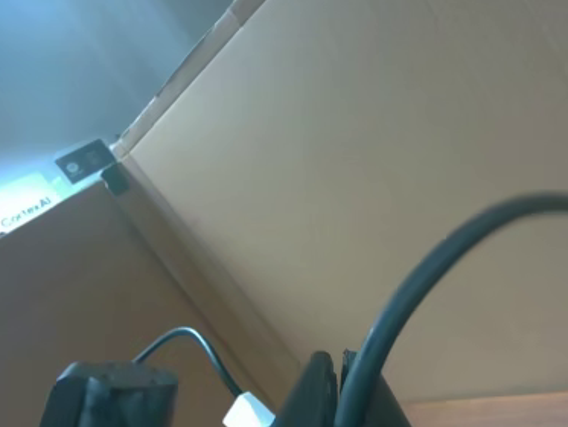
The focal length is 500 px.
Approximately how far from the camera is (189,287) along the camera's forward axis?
1.121m

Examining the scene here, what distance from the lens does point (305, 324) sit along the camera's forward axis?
1.063 metres

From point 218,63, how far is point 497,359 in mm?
686

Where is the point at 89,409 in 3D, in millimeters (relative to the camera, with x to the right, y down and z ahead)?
(-107, 108, 292)

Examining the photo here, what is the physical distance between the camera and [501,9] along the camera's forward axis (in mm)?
532

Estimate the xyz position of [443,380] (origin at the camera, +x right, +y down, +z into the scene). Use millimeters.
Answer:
(303, 315, 911)

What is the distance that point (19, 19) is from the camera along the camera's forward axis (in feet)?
8.467

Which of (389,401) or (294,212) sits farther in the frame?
(294,212)

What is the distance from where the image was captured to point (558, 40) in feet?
1.670

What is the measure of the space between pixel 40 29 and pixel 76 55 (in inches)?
7.81

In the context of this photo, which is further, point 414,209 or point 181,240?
point 181,240

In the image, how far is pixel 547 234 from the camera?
632 millimetres

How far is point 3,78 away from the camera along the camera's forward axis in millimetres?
2485

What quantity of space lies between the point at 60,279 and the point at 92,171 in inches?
67.10

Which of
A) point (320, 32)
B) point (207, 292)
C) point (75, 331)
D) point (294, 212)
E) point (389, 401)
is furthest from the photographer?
point (207, 292)

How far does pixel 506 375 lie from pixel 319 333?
38.7cm

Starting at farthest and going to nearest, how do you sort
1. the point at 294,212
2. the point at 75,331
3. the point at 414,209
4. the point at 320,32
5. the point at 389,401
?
1. the point at 75,331
2. the point at 294,212
3. the point at 414,209
4. the point at 320,32
5. the point at 389,401

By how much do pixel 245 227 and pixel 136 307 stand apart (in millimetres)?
278

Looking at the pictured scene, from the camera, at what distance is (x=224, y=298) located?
1146mm

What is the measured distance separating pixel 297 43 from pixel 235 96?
0.175 metres

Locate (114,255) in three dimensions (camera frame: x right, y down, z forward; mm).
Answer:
(-346, 86, 1080)

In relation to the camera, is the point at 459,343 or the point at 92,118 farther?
the point at 92,118

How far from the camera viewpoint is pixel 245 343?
112.8 cm
